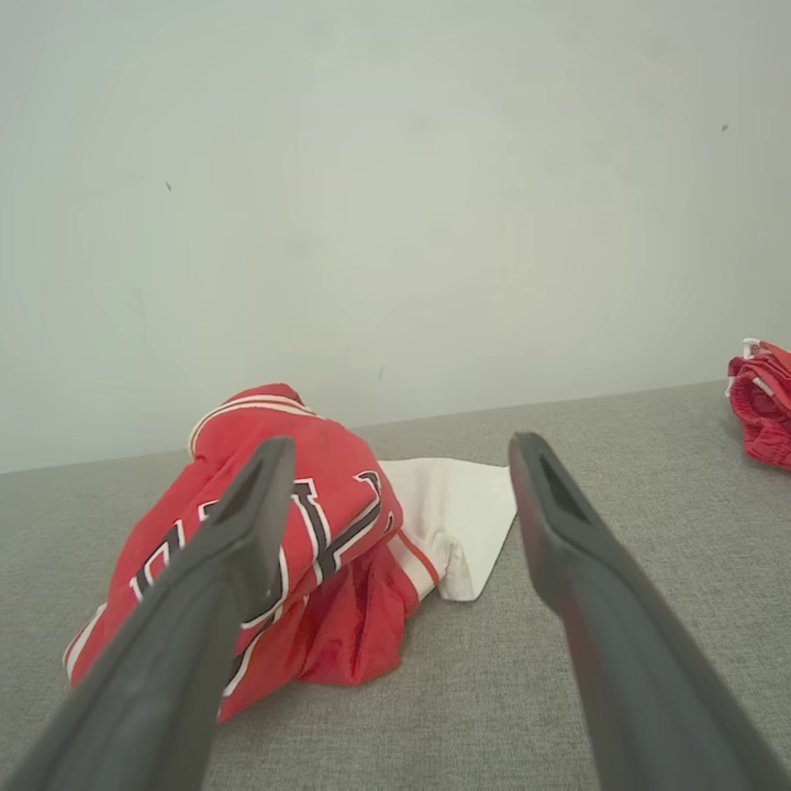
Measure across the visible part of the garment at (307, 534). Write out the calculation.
True size ≈ 13.5 cm
Opposite edges: (242, 708), (347, 431)
Size in pixels = sqrt((347 - 242)^2 + (708 - 431)^2) = 296 px
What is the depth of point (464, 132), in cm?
55.0
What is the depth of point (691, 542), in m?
0.28
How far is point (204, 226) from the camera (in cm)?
60.8
